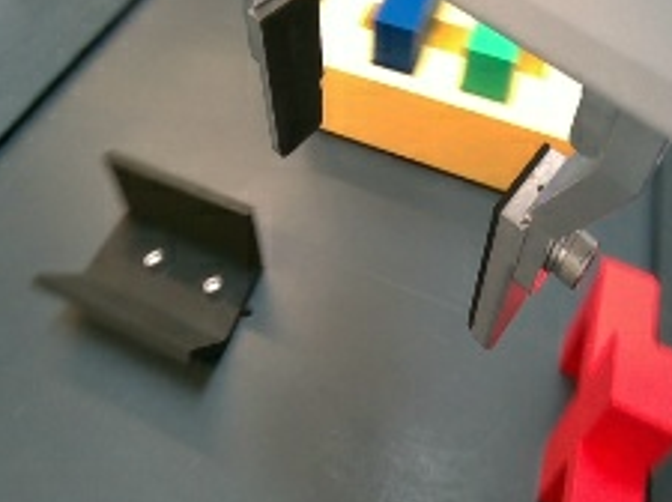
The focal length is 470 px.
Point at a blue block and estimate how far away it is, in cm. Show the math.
Pixel: (404, 19)
Edges: (378, 17), (424, 31)
Size in the image = sqrt((424 - 378)^2 + (31 - 17)^2) = 48 px
True size: about 3.5 cm
Distance from the camera = focal length * true size / size in the image = 470 * 3.5 / 48 = 34.3 cm
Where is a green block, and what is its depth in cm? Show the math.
Pixel: (491, 64)
Edges: (467, 56), (513, 70)
Size in the image = sqrt((513 - 467)^2 + (70 - 56)^2) = 48 px
True size: about 3.3 cm
Distance from the camera = focal length * true size / size in the image = 470 * 3.3 / 48 = 32.3 cm
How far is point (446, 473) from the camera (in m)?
0.28
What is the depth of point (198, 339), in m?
0.30
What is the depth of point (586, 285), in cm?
34.4
